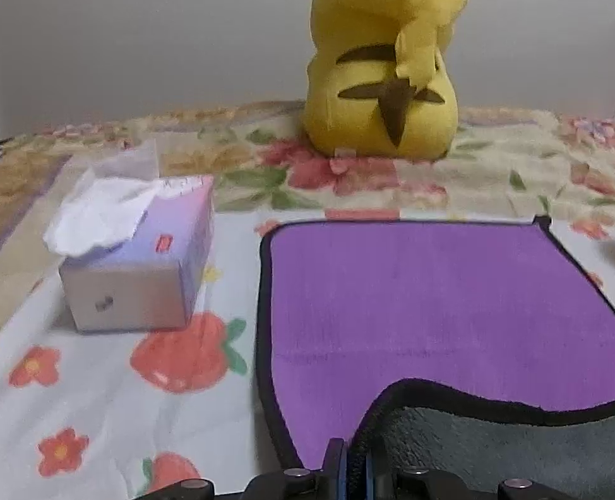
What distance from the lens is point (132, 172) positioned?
0.37m

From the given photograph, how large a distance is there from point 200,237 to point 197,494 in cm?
28.8

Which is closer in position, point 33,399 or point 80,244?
point 33,399

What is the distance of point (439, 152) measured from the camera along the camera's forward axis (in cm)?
67.1

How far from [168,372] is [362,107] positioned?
46.3 cm

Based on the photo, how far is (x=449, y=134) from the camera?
2.178ft

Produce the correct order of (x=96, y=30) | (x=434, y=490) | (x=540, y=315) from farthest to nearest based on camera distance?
1. (x=96, y=30)
2. (x=540, y=315)
3. (x=434, y=490)

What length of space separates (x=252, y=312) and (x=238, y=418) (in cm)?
9.6

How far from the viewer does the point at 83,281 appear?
28.9cm

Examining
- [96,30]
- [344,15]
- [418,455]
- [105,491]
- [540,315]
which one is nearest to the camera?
[418,455]

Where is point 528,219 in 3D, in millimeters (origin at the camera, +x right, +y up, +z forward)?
(260, 45, 518)

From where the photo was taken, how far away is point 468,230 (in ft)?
1.44

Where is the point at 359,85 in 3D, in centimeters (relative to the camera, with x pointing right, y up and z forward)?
(6.6, 22.9, 61.9)

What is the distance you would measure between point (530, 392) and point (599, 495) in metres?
0.10

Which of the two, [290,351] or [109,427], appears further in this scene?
[290,351]

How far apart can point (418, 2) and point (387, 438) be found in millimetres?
573

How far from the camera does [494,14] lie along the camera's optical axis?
4.797 feet

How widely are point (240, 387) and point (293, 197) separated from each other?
1.056 ft

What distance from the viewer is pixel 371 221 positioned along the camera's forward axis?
1.461ft

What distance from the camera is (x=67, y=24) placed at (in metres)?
1.36

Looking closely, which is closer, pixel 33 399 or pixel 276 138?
pixel 33 399

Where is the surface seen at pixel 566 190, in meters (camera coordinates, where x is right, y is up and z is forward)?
(0.375, 0.103, 0.617)

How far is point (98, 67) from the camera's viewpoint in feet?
4.79
